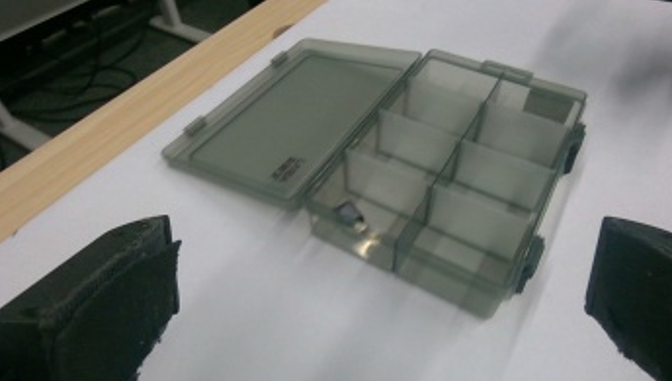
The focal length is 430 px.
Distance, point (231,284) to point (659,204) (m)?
about 0.308 meters
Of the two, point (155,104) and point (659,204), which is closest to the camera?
point (659,204)
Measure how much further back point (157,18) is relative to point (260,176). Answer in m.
about 1.573 meters
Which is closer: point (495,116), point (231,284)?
point (231,284)
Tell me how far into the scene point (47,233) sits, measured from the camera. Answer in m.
about 0.302 meters
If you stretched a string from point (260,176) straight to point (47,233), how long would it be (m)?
about 0.155 meters
